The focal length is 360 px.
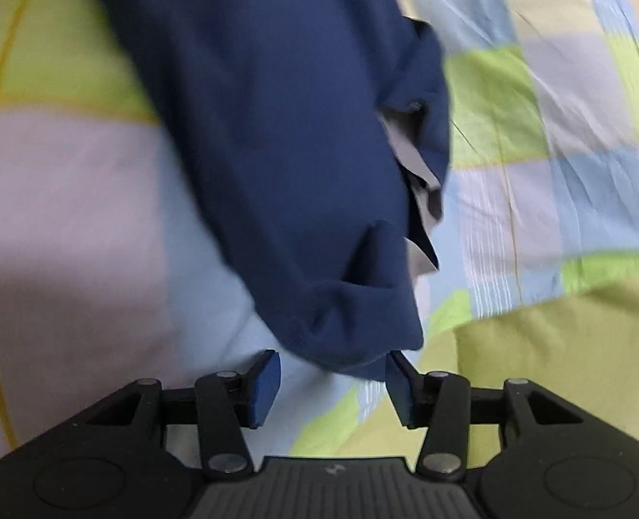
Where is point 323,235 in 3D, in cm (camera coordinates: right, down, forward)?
(0.2, -1.1, 17.3)

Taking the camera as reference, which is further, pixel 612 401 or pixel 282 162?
pixel 612 401

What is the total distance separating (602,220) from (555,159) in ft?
0.34

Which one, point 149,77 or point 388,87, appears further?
point 388,87

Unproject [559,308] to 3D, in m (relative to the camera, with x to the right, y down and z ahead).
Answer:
(0.343, 0.068, 0.446)

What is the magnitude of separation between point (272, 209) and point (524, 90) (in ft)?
1.48

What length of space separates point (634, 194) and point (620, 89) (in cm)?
14.8

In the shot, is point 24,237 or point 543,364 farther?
point 543,364

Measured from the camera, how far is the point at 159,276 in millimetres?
105

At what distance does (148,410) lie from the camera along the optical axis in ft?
0.23

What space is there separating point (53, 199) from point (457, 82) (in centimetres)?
51.8

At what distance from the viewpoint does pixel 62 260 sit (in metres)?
0.08

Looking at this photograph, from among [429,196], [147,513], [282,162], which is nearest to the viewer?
[147,513]

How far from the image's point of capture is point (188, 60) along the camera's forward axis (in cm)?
11.2

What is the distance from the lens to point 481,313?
0.44 metres

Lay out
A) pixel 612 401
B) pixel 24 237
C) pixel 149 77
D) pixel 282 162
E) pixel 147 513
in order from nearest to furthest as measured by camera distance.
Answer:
pixel 147 513 → pixel 24 237 → pixel 149 77 → pixel 282 162 → pixel 612 401

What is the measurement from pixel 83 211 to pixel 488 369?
1.887 feet

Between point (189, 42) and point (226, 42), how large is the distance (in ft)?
0.06

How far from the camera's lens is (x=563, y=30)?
35.7 centimetres

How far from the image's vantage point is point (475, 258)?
1.457 feet

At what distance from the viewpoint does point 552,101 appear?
1.293 feet

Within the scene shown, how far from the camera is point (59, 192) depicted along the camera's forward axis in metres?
0.08

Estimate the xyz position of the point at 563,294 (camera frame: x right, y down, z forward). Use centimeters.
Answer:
(32.4, 4.5, 41.5)
